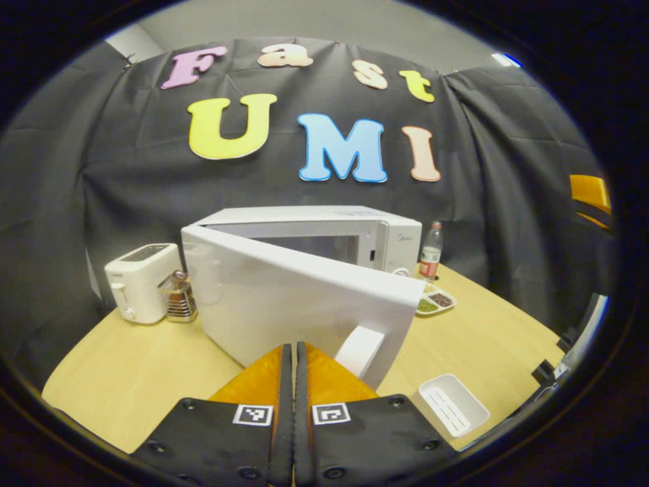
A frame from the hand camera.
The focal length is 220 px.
Which lies at a shorter distance from the camera: the divided dish @ (434,300) or the point at (357,126)?
Answer:
the divided dish @ (434,300)
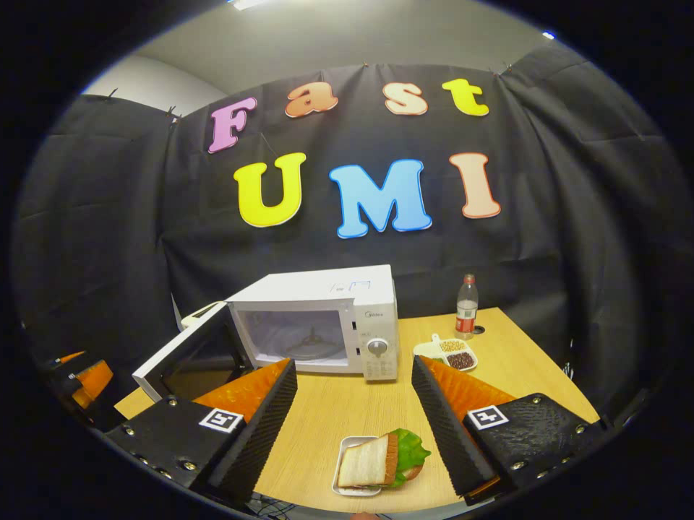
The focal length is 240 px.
Which lies at a shorter distance from the camera: the point at (203,178) or the point at (363,330)?
Answer:
the point at (363,330)
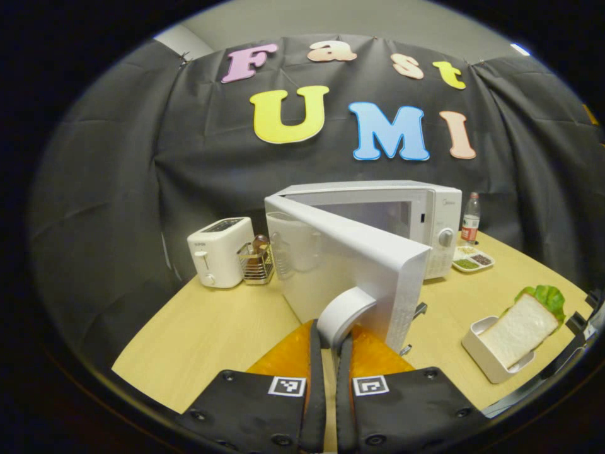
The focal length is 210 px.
Which lies at a shorter distance from the camera: the microwave door @ (351,263) or the desk @ (207,328)?
Answer:
the microwave door
